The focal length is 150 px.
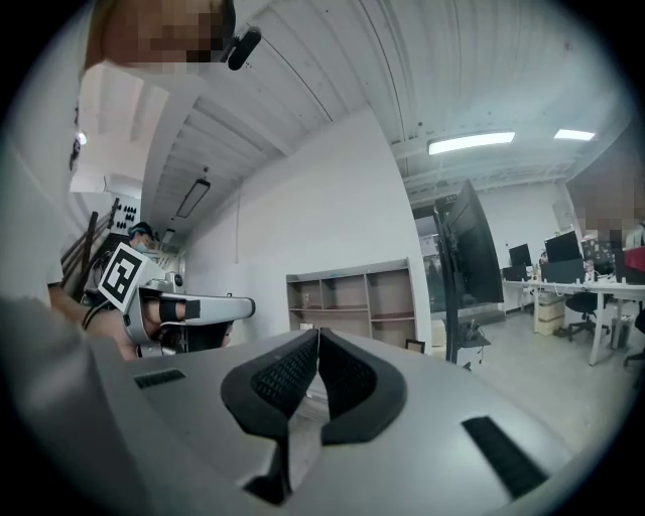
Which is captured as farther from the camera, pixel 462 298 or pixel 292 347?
pixel 462 298

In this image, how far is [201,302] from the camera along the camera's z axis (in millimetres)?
132

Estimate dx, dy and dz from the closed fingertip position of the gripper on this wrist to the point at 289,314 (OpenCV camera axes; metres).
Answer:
(-0.270, 0.425, 1.042)

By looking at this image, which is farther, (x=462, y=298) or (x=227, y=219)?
(x=227, y=219)

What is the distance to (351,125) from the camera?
1211 millimetres

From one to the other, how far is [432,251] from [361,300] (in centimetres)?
317.1

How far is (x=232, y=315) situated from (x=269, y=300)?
1.41m

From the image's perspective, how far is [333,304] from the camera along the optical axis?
109.7 centimetres

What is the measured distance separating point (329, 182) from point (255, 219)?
1000 millimetres

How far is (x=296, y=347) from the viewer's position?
3.12 inches

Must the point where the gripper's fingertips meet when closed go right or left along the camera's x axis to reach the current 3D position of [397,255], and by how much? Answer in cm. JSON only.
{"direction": "right", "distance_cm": 47.4}

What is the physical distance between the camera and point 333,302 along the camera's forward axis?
43.31 inches

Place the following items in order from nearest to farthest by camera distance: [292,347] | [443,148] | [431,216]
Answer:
[292,347], [443,148], [431,216]

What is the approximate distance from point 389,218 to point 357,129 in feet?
3.15

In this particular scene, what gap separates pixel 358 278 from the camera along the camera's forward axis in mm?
1035

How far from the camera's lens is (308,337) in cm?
9.5

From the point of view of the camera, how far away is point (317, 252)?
1217 mm

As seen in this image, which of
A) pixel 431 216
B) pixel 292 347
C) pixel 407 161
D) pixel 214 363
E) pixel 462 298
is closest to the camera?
pixel 214 363

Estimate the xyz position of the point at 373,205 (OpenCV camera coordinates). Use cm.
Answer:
(35.0, -35.8, 103.4)

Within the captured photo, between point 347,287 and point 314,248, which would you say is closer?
point 347,287

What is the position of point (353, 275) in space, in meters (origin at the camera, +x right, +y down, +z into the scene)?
(0.185, 0.133, 0.966)

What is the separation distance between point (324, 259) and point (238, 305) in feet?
3.36

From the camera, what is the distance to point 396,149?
1680 millimetres

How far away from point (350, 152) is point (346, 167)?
0.17m

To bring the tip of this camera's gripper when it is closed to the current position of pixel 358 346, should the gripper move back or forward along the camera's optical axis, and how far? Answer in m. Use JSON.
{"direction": "back", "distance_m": 0.026}

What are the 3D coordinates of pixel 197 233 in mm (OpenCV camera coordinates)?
(-2989, -510, 2936)

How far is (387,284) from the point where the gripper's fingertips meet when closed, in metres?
0.93
